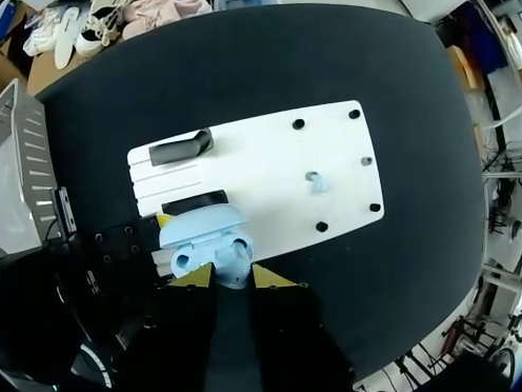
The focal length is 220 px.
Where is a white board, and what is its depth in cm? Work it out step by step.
Pixel: (260, 159)
Opposite edges: (244, 120), (273, 256)
Span in pixels = √((273 − 244)² + (256 − 120)²) = 139 px
Physical span ≈ 15.8 cm
Distance = focal length × physical span ÷ span in pixels = 220 × 15.8 ÷ 139 = 25.0 cm
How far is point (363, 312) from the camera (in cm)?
25.5
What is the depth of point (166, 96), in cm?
24.9
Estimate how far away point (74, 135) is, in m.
0.247
